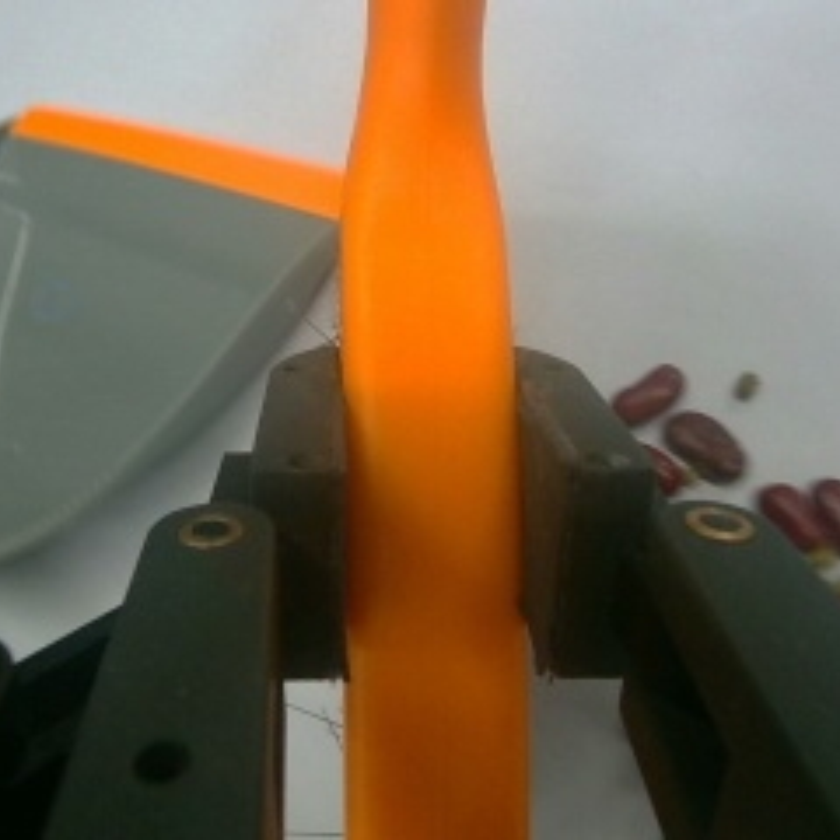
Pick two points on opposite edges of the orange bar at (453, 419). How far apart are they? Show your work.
Physical span ≈ 1.8 cm
Endpoints: (349, 421), (517, 418)
Apparent span = √((517 - 349)² + (421 - 418)²) = 168 px
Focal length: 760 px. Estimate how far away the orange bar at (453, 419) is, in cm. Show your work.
Depth = focal length · physical span / apparent span = 760 · 1.8 / 168 = 8.1 cm
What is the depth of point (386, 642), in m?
0.079
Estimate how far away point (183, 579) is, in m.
0.065
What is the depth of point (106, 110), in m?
0.275
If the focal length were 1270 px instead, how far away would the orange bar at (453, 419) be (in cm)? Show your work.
Depth = focal length · physical span / apparent span = 1270 · 1.8 / 168 = 13.6 cm
